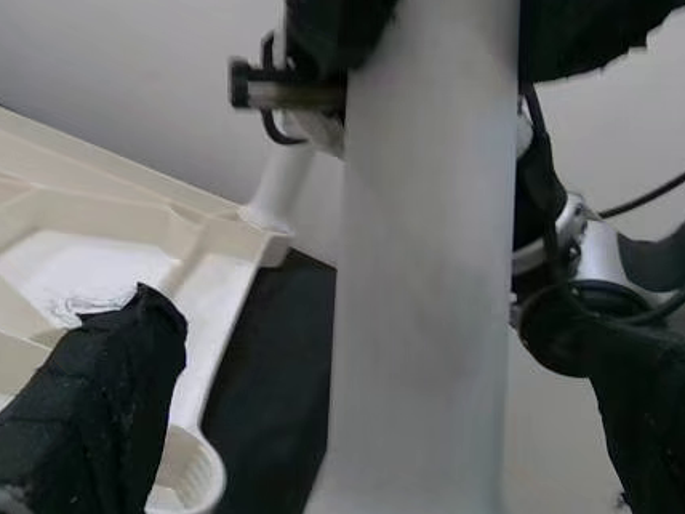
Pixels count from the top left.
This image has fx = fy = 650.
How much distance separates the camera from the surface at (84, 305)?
40.5 centimetres
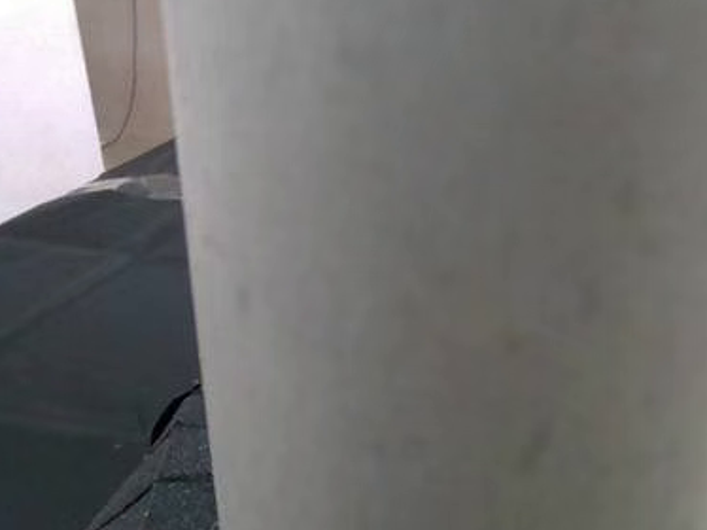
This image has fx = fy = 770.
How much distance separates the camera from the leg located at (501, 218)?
4.5 centimetres
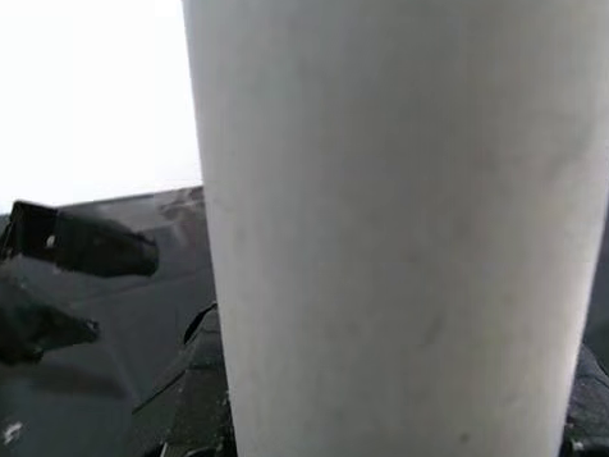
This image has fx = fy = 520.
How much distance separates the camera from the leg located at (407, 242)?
4.4 centimetres
